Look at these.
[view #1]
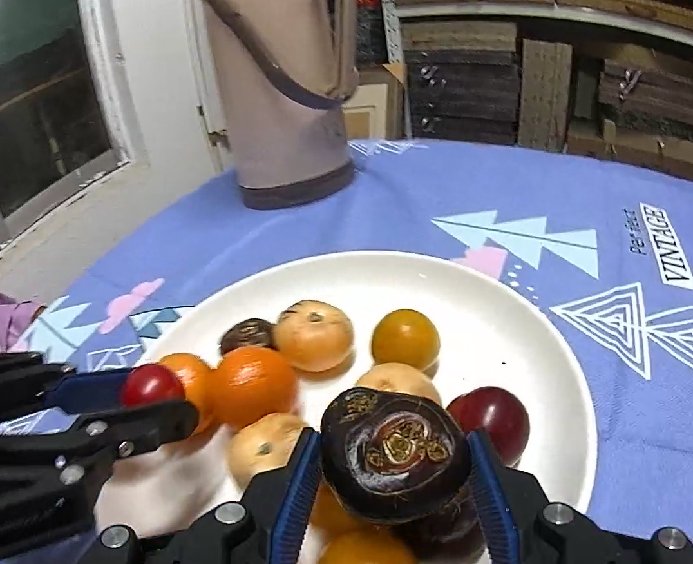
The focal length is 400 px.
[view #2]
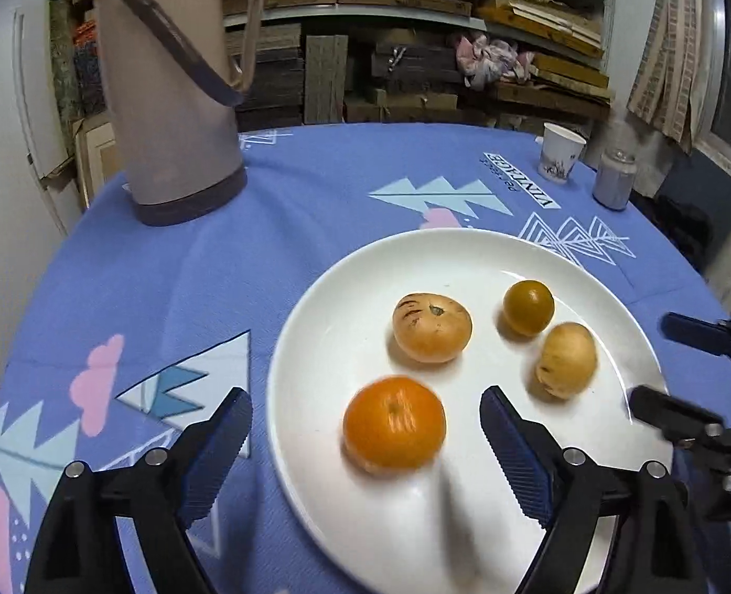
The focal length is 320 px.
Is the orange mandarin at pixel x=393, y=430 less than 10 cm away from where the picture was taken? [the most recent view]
No
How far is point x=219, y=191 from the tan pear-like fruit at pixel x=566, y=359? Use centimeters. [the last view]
37.0 cm
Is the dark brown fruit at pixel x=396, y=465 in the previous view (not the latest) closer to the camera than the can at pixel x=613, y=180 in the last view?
Yes
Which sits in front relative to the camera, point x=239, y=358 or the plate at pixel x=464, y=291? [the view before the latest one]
Point x=239, y=358
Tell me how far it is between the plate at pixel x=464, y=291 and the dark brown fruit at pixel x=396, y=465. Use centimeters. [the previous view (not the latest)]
16.2 cm
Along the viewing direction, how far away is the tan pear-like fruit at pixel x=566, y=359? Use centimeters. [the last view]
15.7 cm
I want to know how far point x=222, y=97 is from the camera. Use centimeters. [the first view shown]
44.7 cm
